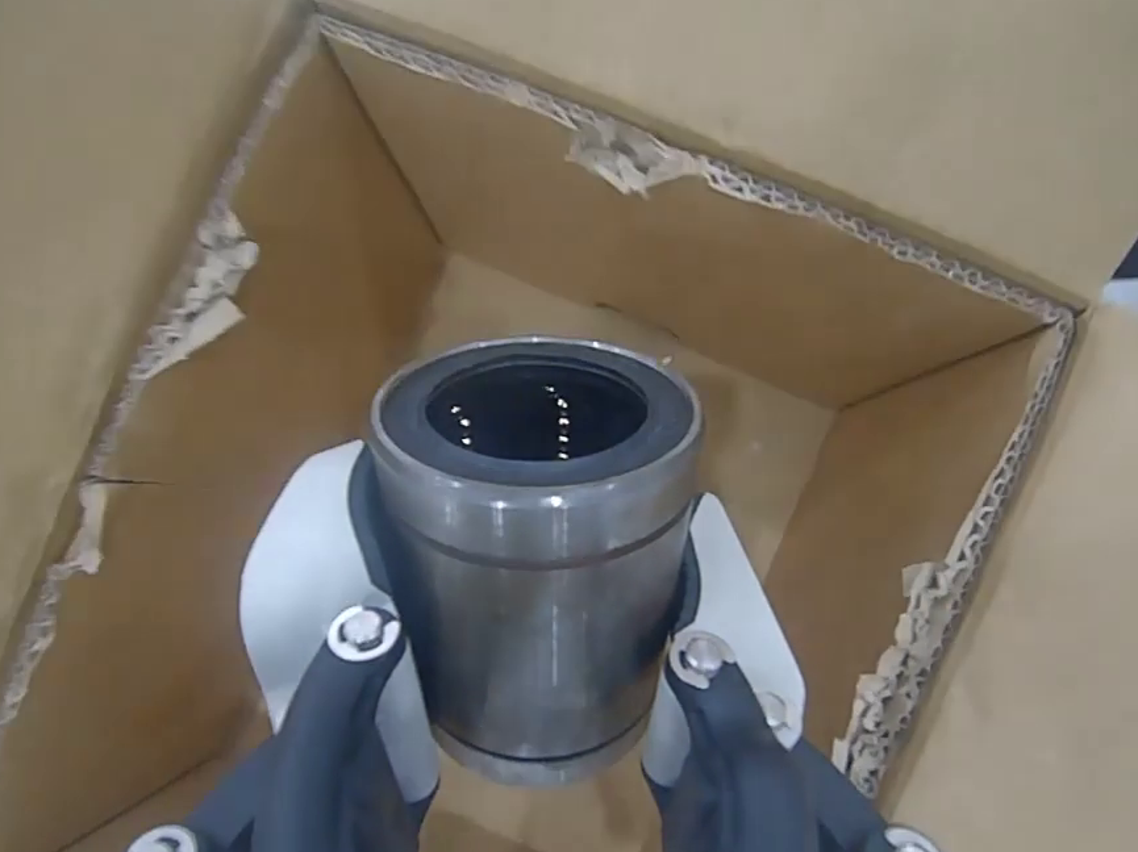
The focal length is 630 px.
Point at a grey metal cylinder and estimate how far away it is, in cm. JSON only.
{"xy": [534, 596], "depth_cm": 9.1}
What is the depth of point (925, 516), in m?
0.176
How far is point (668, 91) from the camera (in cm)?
15.7
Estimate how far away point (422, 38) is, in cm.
16.3
